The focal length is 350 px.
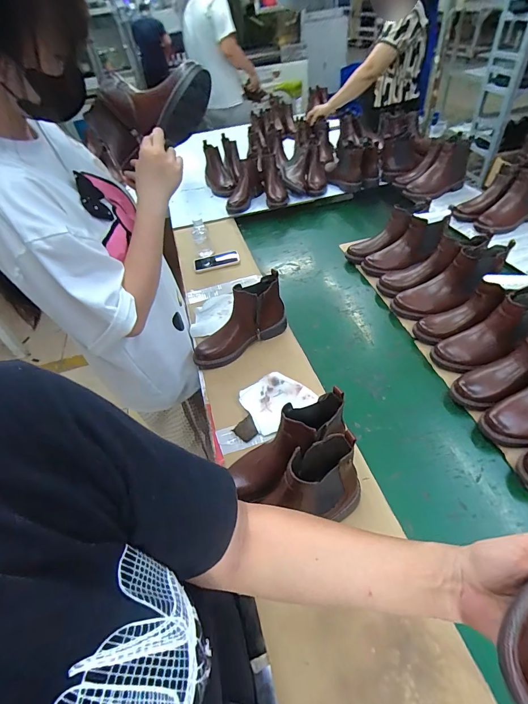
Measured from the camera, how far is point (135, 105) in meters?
0.73

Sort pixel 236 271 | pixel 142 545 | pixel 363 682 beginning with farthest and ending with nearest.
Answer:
pixel 236 271 → pixel 363 682 → pixel 142 545

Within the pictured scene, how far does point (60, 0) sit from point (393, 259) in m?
0.92

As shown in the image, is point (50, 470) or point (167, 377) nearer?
point (50, 470)

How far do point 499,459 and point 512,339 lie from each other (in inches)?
9.89

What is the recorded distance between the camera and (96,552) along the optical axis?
0.21m

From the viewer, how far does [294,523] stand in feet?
1.18

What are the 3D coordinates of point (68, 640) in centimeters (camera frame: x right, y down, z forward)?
(-10.4, 15.3, 18.5)

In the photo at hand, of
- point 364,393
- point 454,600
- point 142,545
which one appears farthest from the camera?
point 364,393

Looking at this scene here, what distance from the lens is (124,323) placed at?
2.006 feet

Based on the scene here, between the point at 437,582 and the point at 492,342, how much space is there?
604mm

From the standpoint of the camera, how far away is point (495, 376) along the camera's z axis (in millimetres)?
705

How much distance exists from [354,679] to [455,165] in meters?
1.50

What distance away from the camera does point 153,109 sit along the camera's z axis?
2.336ft

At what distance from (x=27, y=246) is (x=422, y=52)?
196.4cm

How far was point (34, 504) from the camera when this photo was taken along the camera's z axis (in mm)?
189

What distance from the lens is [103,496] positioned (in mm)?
217

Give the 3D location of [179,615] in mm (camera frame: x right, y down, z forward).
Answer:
(-59, 184, 243)

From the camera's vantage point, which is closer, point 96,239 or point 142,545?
point 142,545

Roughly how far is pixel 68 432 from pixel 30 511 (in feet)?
0.14

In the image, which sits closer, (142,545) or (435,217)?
(142,545)

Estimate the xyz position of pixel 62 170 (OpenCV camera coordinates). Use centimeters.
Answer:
(-34.7, -31.3, 59.9)

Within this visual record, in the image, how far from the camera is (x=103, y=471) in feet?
0.72
